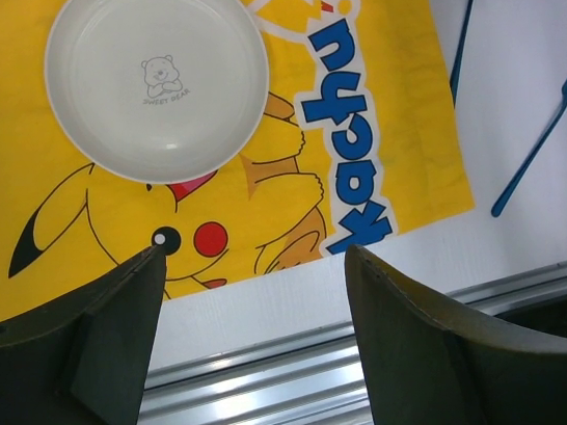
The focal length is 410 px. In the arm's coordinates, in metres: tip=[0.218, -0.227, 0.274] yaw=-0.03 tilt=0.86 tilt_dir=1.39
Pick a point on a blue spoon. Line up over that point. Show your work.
Blue spoon: at (517, 177)
Spot straight below the gripper: (213, 216)
Offset right in the image ≈ 0.339 m
Offset up in the image ≈ 0.039 m
Image right, in the arm's axes = (cos(yaw), sin(yaw)) = (cos(-0.03), sin(-0.03)) = (1.000, -0.030)
Image up, in the arm's axes = (-sin(yaw), cos(yaw)) = (0.030, 1.000)
Move = offset right * image right + offset up * image up = 0.339 * (1.000, -0.030) + 0.039 * (0.030, 1.000) = (0.340, 0.029) m
Target = tip + move = (0.218, -0.227) + (0.340, 0.029) = (0.558, -0.198) m
Distance to move = sqrt(0.340^2 + 0.029^2) = 0.341 m
Lined up before the move (within 0.02 m)? 0.341 >= 0.02, so no
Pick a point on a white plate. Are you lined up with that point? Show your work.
White plate: at (157, 70)
Spot straight below the gripper: (213, 216)
Offset right in the image ≈ -0.052 m
Offset up in the image ≈ 0.140 m
Image right, in the arm's axes = (cos(yaw), sin(yaw)) = (cos(-0.03), sin(-0.03)) = (1.000, -0.030)
Image up, in the arm's axes = (-sin(yaw), cos(yaw)) = (0.030, 1.000)
Move = offset right * image right + offset up * image up = -0.052 * (1.000, -0.030) + 0.140 * (0.030, 1.000) = (-0.048, 0.142) m
Target = tip + move = (0.218, -0.227) + (-0.048, 0.142) = (0.170, -0.085) m
Distance to move = sqrt((-0.048)^2 + 0.142^2) = 0.150 m
Lined up (within 0.02 m)? 0.150 >= 0.02, so no
